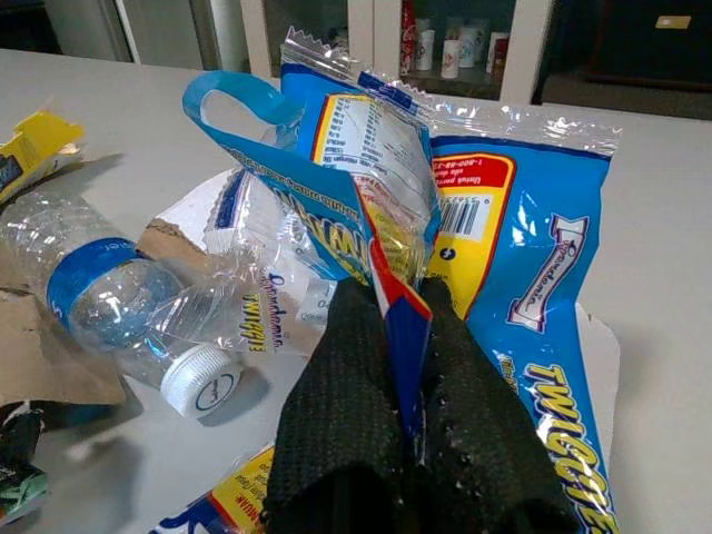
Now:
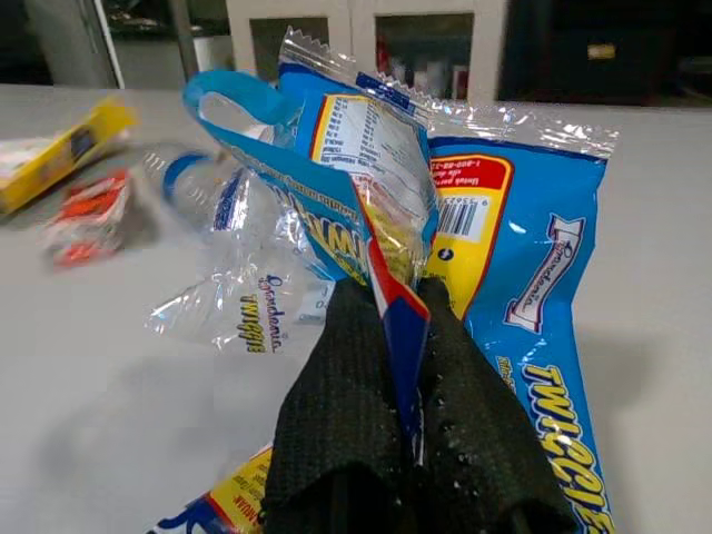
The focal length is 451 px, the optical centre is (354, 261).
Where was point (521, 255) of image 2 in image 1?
moved
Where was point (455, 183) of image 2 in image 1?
moved
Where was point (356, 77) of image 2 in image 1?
moved
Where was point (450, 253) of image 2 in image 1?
moved
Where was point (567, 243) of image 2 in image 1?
moved
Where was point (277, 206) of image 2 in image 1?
moved
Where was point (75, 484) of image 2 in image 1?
out of view
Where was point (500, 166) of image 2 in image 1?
moved
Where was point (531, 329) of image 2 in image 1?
moved
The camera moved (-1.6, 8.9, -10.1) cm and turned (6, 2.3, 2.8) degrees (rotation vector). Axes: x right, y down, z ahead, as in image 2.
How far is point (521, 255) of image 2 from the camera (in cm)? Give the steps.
Same point in image 1: it moved, so can't triangulate
Depth by eye ≈ 11.7 cm
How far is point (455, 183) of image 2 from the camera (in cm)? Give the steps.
Same point in image 1: it moved, so can't triangulate
Depth by eye ≈ 12.7 cm
